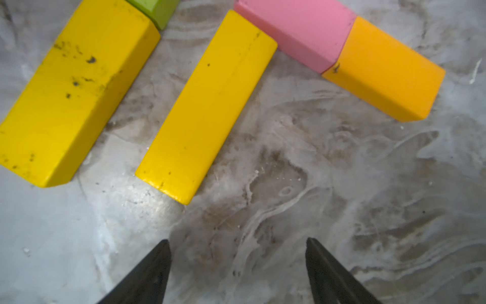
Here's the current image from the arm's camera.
To get the tool pointing straight at the short orange block at (383, 68), which way do I go and by how much? A rough figure will do. Answer: 0.08 meters to the right and 0.08 meters up, then it's aligned.
Along the gripper's forward direction, how far do the fingertips have left to the short orange block at (383, 68)? A rough figure will do. Answer: Roughly 0.04 meters.
